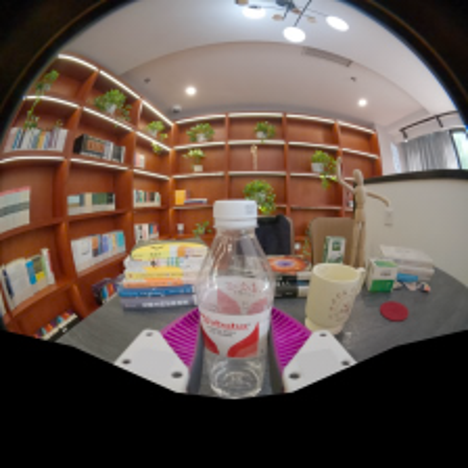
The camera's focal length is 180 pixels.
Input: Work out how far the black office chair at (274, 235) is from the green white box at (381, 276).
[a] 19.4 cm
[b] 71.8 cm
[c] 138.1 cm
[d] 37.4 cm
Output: [b] 71.8 cm
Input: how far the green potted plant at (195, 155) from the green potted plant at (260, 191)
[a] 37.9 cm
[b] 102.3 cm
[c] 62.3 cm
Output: [b] 102.3 cm
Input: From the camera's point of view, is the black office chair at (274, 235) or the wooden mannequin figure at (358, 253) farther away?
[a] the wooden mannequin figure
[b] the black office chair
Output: [b] the black office chair
